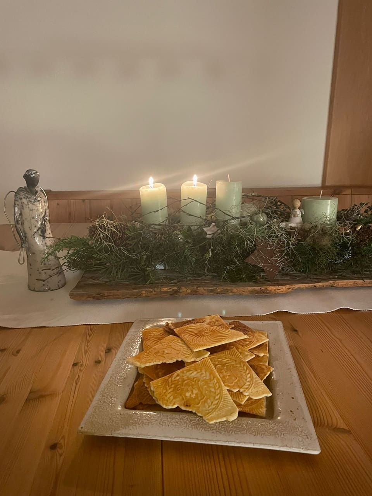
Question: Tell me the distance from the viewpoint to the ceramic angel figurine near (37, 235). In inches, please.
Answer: 33.7 inches

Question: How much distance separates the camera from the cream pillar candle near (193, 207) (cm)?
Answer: 95.6 centimeters

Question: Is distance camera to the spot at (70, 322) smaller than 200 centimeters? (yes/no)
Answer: yes

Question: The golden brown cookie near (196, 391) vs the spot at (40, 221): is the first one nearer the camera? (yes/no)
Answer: yes

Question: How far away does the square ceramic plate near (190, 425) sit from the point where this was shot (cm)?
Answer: 53.4 centimeters

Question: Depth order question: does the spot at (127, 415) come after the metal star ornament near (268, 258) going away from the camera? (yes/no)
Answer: no

